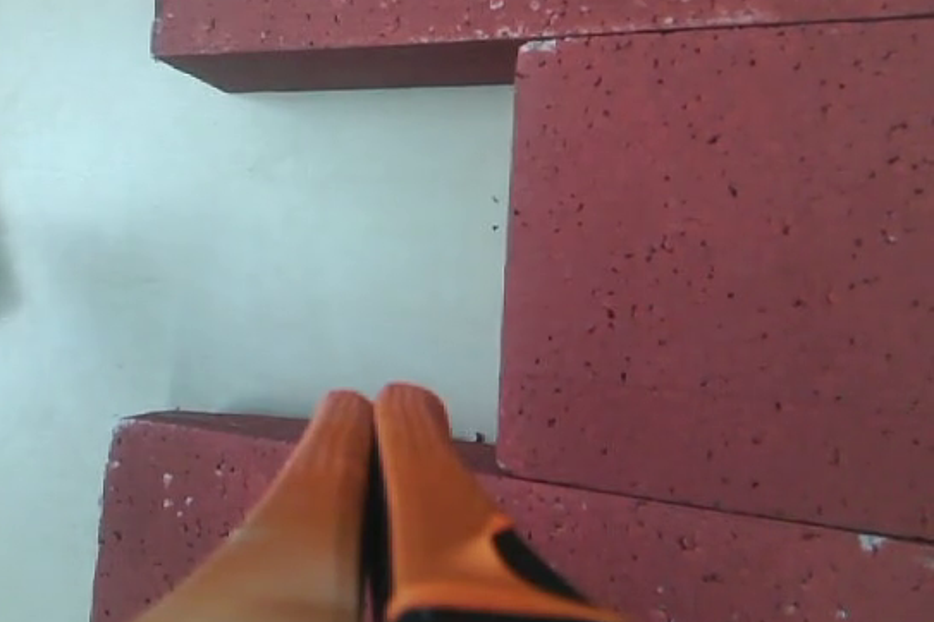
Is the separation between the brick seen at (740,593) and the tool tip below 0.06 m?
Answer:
no
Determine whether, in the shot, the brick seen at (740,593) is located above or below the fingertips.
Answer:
below
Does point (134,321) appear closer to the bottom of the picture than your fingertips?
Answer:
no
